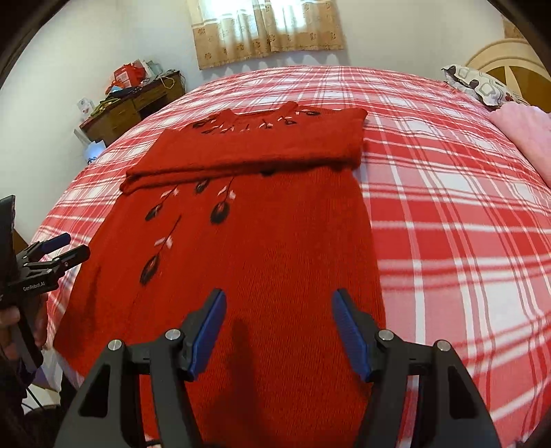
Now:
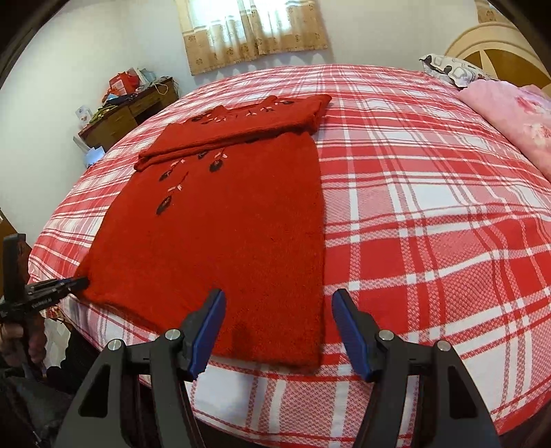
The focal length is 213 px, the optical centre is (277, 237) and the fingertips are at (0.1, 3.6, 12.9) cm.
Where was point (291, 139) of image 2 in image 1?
[327, 177]
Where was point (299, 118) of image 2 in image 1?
[337, 147]
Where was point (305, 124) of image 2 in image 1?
[348, 158]
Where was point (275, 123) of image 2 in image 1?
[303, 151]
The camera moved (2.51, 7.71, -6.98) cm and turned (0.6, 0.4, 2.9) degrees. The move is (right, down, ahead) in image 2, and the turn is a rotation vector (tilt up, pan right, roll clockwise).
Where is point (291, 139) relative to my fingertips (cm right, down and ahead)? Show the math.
In image 1: (327, 177)
Lens distortion: too large to triangulate
Depth: about 26.4 cm
Right of the camera: about 2.0 cm
Down from the camera: about -13.3 cm
From the fingertips = (right, down, depth) - fingertips = (2.0, -13.3, 26.4) - (0.1, 3.6, 12.9) = (1.9, -16.9, 13.5) cm
Is that point where the fingertips would close? no
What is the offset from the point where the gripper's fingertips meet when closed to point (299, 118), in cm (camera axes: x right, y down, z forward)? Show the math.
In image 1: (337, 147)
Lens distortion: large, but it has little effect on this depth
Corrected for the turn = (337, 147) rotated by (-0.6, -0.4, -2.9) degrees = (331, 147)
Shift in x = 331 - 299 = 32 px
Pixels from centre = 331 - 277 = 54 px
Depth = (focal length * move right - pixels from centre * move ahead) / shift = (213 * 2.51 - 54 * (-6.98)) / 32 = (534.63 - (-376.92)) / 32 = 911.55 / 32 = 28.5 cm
Right of the camera: about 3.3 cm
Down from the camera: about -18.2 cm
From the fingertips = (right, down, depth) - fingertips = (3.3, -18.2, 28.5) - (0.1, 3.6, 12.9) = (3.2, -21.8, 15.6) cm
Is that point where the fingertips would close? no
